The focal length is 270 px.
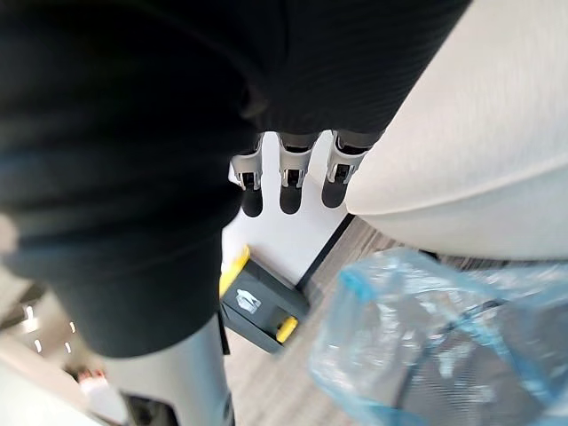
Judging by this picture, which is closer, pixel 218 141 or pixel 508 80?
pixel 218 141

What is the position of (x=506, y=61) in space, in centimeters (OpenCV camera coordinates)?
(16.6, -11.6, 19.0)

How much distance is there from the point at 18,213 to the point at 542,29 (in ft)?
0.926

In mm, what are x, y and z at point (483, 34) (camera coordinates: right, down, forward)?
(169, -154, 214)

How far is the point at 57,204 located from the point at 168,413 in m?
0.061

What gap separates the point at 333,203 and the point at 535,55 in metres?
0.166

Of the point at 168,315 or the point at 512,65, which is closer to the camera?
the point at 168,315

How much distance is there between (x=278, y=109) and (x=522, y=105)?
0.207 metres

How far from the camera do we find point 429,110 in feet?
0.841

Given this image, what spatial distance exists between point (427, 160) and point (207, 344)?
0.266 metres

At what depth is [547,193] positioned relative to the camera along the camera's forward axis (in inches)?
7.57

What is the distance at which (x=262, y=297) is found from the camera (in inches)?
47.49

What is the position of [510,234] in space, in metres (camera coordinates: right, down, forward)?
(0.224, 0.011, 0.254)

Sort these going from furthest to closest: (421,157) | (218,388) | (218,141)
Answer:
(421,157) → (218,388) → (218,141)

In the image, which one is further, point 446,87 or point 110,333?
point 446,87

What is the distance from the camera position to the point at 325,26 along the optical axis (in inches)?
1.94

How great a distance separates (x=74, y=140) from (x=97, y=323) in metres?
0.042

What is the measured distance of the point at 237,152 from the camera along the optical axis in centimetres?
6.4

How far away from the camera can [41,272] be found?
52 mm

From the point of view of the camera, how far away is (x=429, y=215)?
302mm

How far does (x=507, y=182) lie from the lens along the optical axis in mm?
204

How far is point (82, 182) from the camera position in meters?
0.046

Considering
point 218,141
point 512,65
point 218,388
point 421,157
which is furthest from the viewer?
point 421,157
